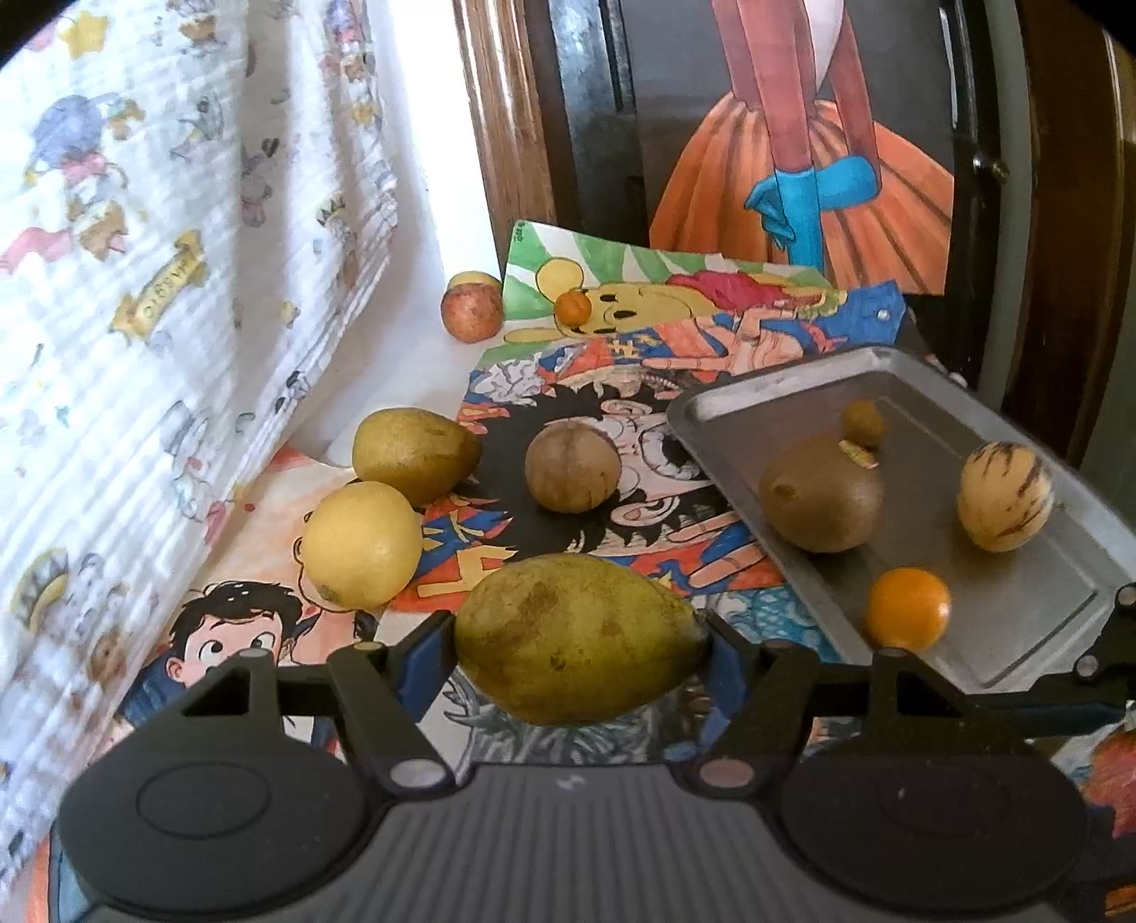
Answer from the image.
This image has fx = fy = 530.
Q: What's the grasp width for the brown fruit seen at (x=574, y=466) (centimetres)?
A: 5 cm
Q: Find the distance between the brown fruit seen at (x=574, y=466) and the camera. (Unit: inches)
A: 10 in
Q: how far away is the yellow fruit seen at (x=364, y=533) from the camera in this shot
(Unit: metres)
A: 0.21 m
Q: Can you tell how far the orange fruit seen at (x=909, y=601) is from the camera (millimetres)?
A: 165 mm
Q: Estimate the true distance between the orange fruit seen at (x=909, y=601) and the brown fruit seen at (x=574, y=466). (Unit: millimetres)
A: 162 mm
